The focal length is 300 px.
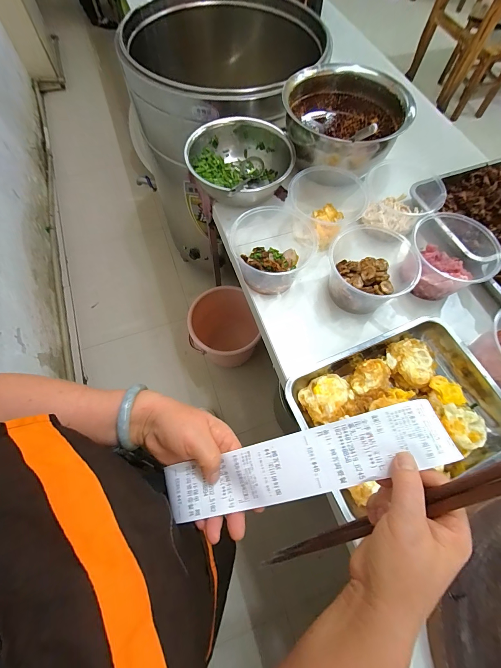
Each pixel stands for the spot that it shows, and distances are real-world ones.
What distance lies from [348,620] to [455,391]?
44.1cm

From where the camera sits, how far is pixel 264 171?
2.591 ft

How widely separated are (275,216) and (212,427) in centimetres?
60.4

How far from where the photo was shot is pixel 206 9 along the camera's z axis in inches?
42.97

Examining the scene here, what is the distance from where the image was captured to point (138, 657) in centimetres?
17.7

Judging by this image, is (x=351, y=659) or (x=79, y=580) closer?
(x=79, y=580)

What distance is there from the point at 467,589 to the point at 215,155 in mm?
999

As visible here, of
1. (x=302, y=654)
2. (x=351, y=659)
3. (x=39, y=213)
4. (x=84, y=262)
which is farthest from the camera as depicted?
(x=84, y=262)

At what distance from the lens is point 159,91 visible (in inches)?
31.88

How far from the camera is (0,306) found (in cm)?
97.4

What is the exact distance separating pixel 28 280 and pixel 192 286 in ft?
2.27

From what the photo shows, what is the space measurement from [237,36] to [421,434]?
1.57 metres

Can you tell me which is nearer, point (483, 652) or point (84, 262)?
point (483, 652)

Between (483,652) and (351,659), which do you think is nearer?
(351,659)

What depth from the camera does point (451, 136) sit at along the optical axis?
2.647 ft

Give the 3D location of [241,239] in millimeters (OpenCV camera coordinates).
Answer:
(-21, -228, 720)

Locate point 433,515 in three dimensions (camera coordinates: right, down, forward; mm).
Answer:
(142, 141, 232)

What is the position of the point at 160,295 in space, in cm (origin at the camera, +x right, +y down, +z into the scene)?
(-47.7, -20.2, 158.4)

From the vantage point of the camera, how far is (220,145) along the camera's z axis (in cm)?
79.3

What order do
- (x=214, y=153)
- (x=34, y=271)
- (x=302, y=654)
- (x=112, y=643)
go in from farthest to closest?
(x=34, y=271) > (x=214, y=153) > (x=302, y=654) > (x=112, y=643)

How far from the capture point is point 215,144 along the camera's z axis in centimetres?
79.5

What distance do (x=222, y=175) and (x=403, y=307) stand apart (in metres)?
0.55

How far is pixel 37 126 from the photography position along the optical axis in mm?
1996
